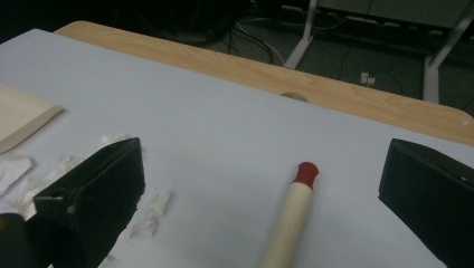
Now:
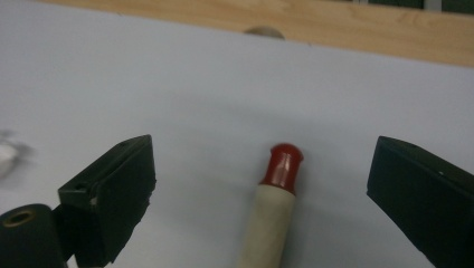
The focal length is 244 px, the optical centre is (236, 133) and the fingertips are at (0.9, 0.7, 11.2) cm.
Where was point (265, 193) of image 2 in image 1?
[295, 187]
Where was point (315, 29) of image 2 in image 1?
[329, 99]
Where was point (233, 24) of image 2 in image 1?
[273, 88]
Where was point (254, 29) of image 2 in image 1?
[287, 93]
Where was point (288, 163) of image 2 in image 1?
[310, 174]
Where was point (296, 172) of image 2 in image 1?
[313, 182]
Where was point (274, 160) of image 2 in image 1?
[301, 171]
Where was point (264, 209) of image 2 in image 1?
[292, 197]
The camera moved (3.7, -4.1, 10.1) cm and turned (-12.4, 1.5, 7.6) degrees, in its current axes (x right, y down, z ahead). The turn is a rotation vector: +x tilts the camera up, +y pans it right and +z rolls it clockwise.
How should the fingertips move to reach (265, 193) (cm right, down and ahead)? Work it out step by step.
Match in image 1: (295, 187)
Lens distortion: small
Without the rotation = (295, 187) rotated by (12.4, -1.5, -7.6) degrees = (290, 126)
Shift in y = 126 - 193 = -67 px
Pixels from centre = 126 - 133 = -7 px
Depth = (focal length * move down - pixels from centre * move ahead) / shift = (244 * (-4.1) - (-7) * 10.1) / (-67) = (-1000.4 - (-70.7)) / (-67) = -929.7 / (-67) = 13.9 cm
Right of the camera = (x - centre x) * depth / focal length = (265 - 236) * 13.9 / 244 = 1.7 cm
Down from the camera = (y - centre y) * depth / focal length = (193 - 133) * 13.9 / 244 = 3.4 cm
Offset = (right, down, depth) - fingertips = (1.7, 3.4, 13.9) - (0.9, 0.7, 11.2) = (0.8, 2.7, 2.7) cm
Is that point where the fingertips would close? no
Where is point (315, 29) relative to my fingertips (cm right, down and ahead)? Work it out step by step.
Match in image 1: (329, 99)
Lens distortion: small
Without the rotation = (329, 99) rotated by (12.4, -1.5, -7.6) degrees = (318, 31)
Shift in x = 318 - 315 = 3 px, too small to triangulate
Depth ≈ 25.3 cm
Right of the camera ≈ 8.3 cm
Down from the camera ≈ -10.9 cm
Offset = (right, down, depth) - fingertips = (8.3, -10.9, 25.3) - (0.9, 0.7, 11.2) = (7.4, -11.6, 14.1) cm
Is that point where the fingertips would close? no
